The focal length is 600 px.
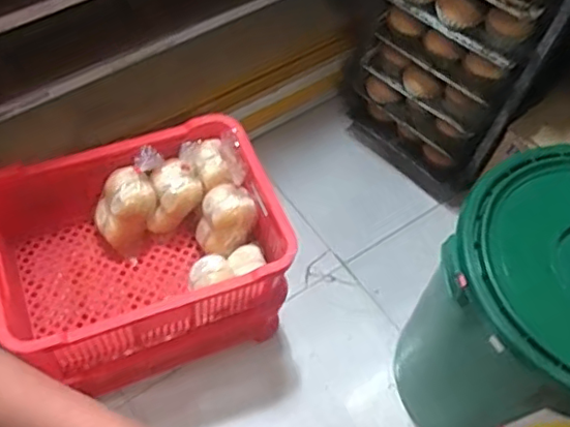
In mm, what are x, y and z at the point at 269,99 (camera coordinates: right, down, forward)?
(-41, -292, 1564)

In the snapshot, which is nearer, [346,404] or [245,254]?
[245,254]

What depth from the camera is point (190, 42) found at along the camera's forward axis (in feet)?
4.58

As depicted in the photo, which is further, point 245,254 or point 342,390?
point 342,390

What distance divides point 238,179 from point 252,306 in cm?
24.8

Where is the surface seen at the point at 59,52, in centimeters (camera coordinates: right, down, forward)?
(-43.8, -31.3, 115.9)

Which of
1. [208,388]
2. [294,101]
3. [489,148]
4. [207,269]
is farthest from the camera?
[294,101]

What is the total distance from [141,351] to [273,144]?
2.477ft

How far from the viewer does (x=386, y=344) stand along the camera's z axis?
1.40 meters

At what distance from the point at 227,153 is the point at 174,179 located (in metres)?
0.12

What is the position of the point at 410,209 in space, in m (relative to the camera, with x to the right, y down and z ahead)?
(0.325, -0.010, 1.601)

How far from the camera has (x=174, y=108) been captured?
5.094 ft

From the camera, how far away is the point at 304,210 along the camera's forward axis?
154.8 cm

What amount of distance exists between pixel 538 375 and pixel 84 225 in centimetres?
89.9

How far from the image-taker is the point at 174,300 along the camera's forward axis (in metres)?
1.02

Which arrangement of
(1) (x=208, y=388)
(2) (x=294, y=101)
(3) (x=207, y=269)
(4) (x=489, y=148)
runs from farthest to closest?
1. (2) (x=294, y=101)
2. (4) (x=489, y=148)
3. (1) (x=208, y=388)
4. (3) (x=207, y=269)

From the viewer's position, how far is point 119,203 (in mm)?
1157

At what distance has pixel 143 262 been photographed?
123.6 cm

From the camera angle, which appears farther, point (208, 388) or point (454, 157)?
point (454, 157)

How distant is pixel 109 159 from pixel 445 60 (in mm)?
751

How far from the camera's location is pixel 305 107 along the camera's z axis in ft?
5.55

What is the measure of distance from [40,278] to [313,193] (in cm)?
72.4

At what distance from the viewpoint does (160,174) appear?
3.868 ft
